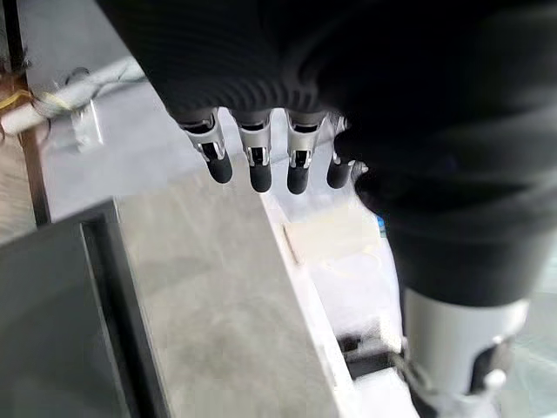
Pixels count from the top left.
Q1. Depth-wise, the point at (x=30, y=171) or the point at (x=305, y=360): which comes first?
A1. the point at (x=305, y=360)

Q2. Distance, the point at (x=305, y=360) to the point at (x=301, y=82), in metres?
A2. 0.28 meters

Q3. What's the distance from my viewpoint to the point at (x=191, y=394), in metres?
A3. 0.29 meters

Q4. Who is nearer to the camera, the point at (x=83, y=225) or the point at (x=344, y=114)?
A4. the point at (x=344, y=114)

